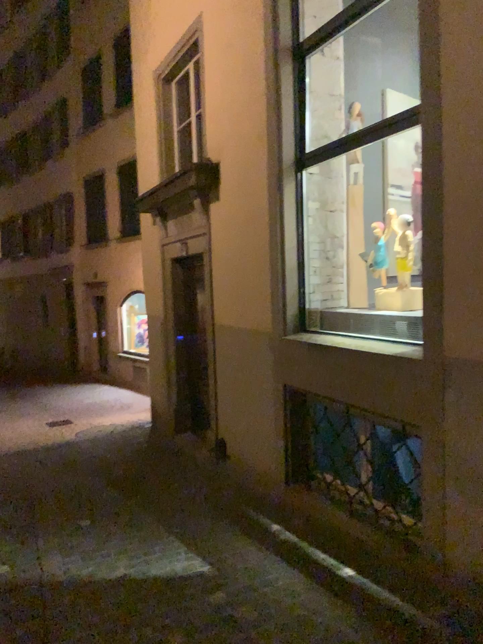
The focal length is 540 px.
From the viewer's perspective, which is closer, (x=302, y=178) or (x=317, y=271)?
(x=302, y=178)

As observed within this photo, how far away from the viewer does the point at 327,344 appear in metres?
3.75

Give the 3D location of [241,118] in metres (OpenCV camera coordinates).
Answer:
(0.01, -1.68, 4.58)

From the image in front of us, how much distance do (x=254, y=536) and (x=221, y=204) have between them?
2857 mm

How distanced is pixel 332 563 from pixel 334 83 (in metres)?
3.75

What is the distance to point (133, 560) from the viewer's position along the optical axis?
3473mm

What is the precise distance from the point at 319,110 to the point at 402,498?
3.14 metres

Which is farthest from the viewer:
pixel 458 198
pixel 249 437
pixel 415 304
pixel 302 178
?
pixel 249 437

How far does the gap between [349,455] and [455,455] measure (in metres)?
1.19

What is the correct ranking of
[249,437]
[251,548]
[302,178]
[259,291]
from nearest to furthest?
[251,548] < [302,178] < [259,291] < [249,437]

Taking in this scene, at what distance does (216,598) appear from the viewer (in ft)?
9.61

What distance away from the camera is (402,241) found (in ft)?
12.5

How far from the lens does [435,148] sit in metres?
2.71

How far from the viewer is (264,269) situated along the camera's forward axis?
4.60 m

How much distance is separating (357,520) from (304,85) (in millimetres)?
3287

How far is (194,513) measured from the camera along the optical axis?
4.25 meters

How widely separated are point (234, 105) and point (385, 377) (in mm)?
2759

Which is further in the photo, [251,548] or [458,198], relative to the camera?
[251,548]

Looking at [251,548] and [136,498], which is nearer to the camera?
[251,548]

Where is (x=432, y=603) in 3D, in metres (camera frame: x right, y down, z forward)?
(0.98, 1.48, 2.74)

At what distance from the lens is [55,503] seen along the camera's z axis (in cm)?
460

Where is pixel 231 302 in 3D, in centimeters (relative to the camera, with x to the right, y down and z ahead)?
(-8, -12, 499)

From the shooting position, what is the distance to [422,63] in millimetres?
2793
